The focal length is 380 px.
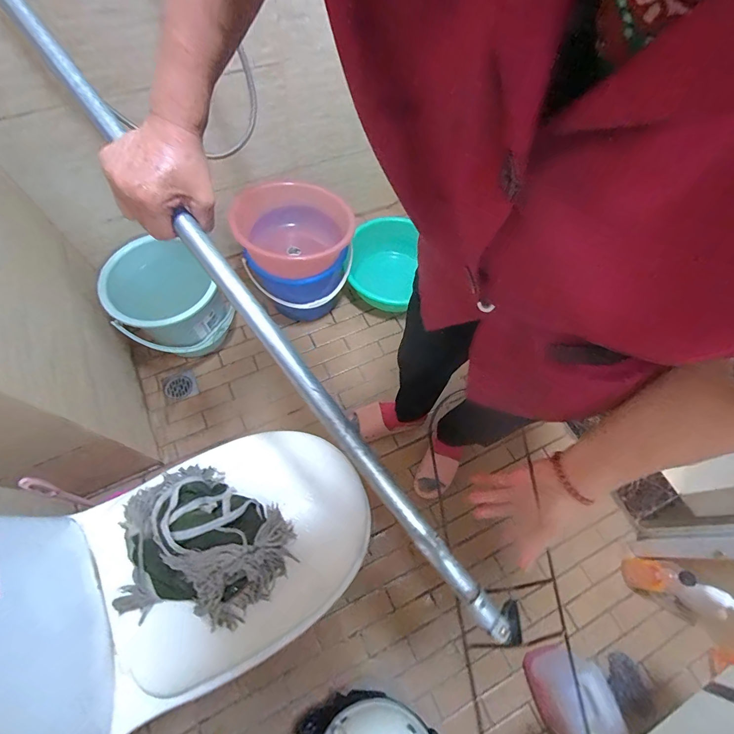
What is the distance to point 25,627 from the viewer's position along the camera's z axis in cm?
56.0

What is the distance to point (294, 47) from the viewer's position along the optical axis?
90.4cm

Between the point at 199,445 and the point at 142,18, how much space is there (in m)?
0.97

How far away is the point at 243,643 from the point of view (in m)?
0.56

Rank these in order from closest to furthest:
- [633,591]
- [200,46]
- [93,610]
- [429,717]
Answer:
[200,46], [93,610], [429,717], [633,591]

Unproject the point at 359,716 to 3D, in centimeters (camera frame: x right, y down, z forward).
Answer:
(-1.3, 61.5, 66.3)

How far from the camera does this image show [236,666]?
0.57 meters

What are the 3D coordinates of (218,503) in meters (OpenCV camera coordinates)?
(-0.227, 0.208, 0.578)

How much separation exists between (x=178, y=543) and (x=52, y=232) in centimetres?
90.3

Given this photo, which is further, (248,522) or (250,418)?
(250,418)

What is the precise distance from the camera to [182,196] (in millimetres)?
374

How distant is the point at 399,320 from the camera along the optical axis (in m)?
1.31

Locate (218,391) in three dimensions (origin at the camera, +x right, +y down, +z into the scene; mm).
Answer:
(-467, 77, 1187)

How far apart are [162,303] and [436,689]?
3.875 feet

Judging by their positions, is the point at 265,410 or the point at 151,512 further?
the point at 265,410

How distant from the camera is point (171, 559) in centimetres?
51.2

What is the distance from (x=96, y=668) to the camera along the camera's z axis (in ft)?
1.94

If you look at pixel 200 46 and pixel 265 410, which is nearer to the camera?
pixel 200 46

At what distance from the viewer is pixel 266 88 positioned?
2.901ft

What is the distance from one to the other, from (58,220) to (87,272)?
168 mm

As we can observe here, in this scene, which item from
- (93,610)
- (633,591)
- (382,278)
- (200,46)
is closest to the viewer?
(200,46)

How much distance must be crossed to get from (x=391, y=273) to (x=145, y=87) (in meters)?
0.85

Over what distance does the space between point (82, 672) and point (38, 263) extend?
2.813 ft
